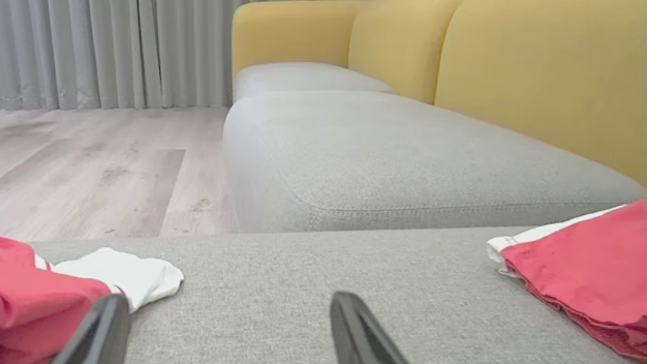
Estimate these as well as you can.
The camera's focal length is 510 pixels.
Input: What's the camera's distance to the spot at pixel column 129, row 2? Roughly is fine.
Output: About 3.4 m
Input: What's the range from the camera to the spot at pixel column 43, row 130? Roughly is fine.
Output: About 2.7 m
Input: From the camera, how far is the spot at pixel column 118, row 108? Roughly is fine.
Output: About 3.6 m
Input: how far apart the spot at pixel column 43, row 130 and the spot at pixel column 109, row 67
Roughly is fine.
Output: About 0.9 m
